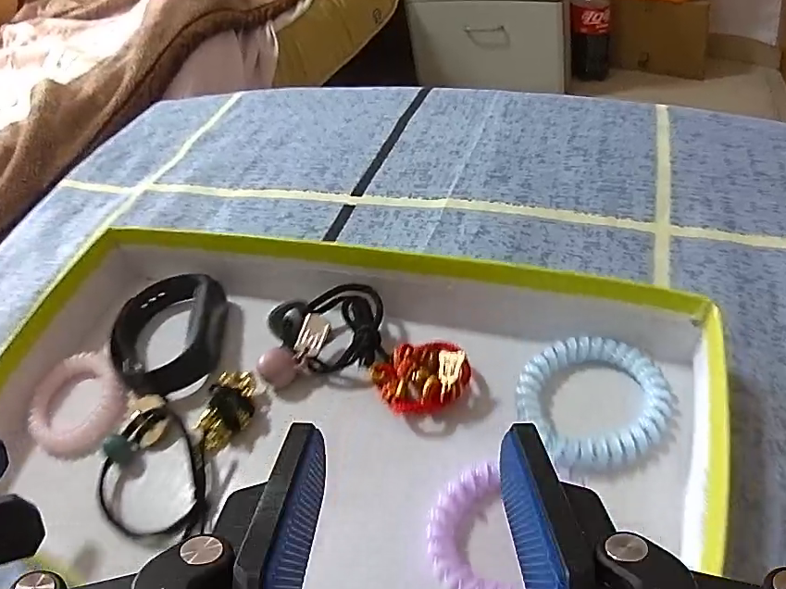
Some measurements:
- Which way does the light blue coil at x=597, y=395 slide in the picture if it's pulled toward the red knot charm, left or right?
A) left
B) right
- A)
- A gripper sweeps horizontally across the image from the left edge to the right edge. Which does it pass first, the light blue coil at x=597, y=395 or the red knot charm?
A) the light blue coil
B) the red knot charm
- B)
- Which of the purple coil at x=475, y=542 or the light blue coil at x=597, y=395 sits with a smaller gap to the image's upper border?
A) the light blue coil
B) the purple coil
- A)
